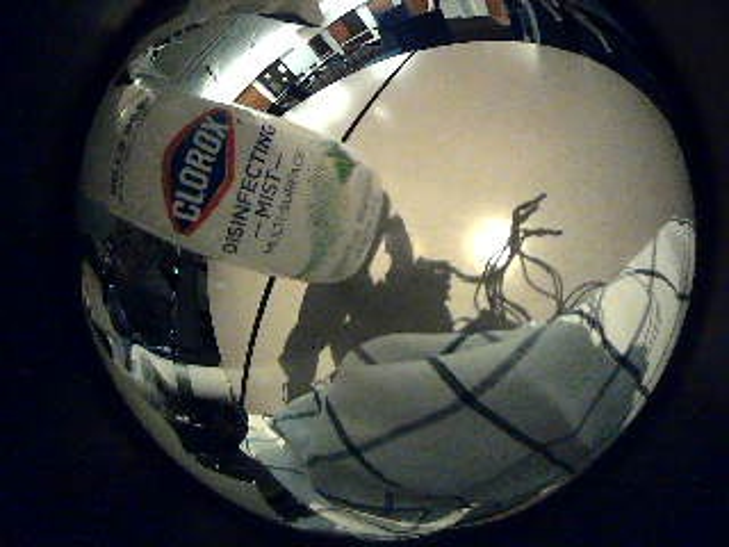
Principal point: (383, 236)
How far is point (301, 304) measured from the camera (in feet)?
0.500

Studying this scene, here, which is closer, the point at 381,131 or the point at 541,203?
the point at 541,203

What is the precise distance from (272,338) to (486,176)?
27.1 cm

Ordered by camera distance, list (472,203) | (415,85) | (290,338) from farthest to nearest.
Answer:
(415,85) → (290,338) → (472,203)

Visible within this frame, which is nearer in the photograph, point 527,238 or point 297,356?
point 527,238

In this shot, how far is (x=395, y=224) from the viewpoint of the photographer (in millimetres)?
138

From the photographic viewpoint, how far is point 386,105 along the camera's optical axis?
23.6 centimetres

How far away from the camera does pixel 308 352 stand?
12.7 cm

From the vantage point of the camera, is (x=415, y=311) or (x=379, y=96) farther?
(x=379, y=96)

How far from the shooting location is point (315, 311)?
0.141 m

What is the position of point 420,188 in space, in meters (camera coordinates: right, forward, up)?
(0.029, 0.141, 0.036)

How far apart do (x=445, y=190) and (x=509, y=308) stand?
0.094 m

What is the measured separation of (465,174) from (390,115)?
0.529 ft

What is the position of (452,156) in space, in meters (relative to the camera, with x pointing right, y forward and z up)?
(0.059, 0.138, 0.066)

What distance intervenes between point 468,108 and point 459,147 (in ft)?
0.227

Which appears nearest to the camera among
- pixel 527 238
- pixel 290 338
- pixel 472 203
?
pixel 527 238

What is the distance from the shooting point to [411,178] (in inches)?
5.89

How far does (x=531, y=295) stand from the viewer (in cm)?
7.4

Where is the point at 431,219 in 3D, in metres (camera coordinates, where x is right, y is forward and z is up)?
(0.034, 0.124, 0.008)

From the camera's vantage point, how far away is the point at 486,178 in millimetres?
115

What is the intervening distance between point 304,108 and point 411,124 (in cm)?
60.4

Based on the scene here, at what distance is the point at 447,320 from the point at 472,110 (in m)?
0.203

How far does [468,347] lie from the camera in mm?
67
